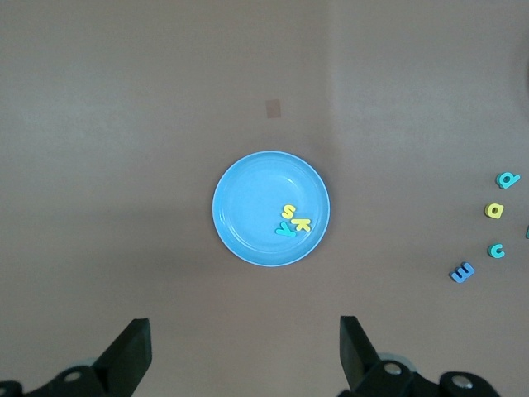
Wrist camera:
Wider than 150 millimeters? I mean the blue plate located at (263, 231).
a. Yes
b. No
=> a
